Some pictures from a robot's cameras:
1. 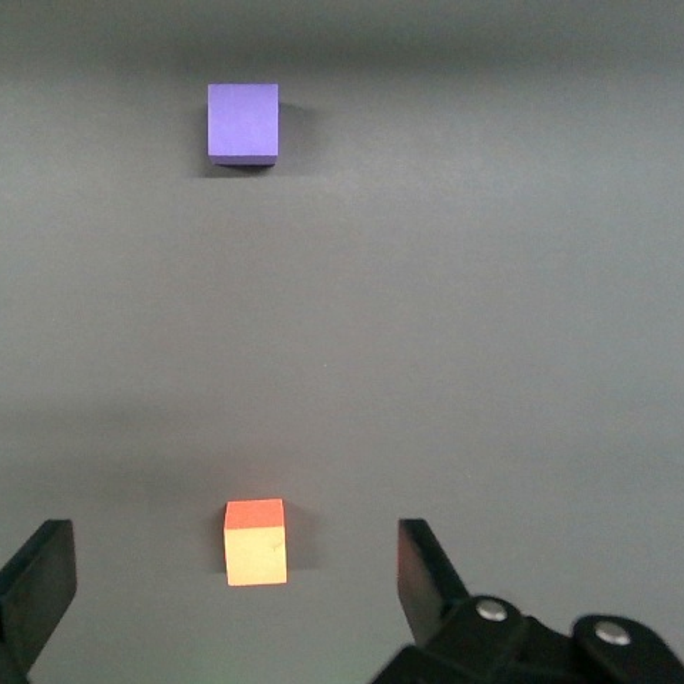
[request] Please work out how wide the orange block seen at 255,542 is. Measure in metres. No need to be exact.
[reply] Roughly 0.06m.
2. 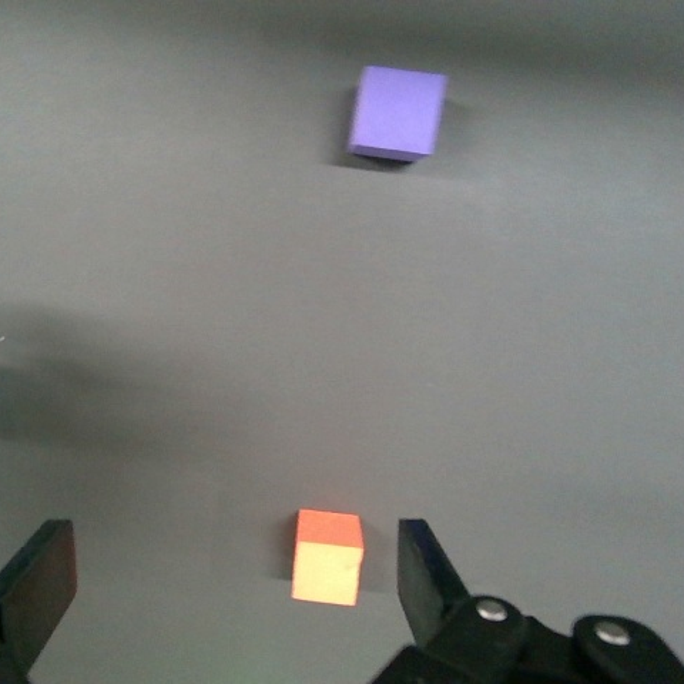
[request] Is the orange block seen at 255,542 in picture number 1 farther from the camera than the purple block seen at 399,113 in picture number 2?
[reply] Yes.
